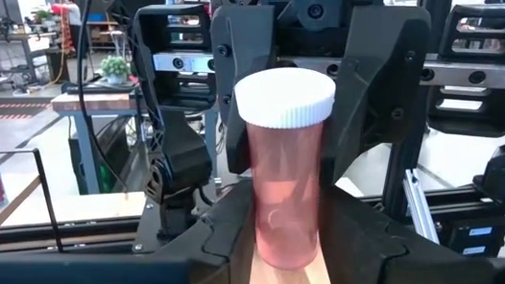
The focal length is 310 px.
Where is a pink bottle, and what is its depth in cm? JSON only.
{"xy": [284, 96], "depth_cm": 7.9}
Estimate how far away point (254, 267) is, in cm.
43.5
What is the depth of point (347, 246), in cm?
7.7
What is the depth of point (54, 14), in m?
4.525
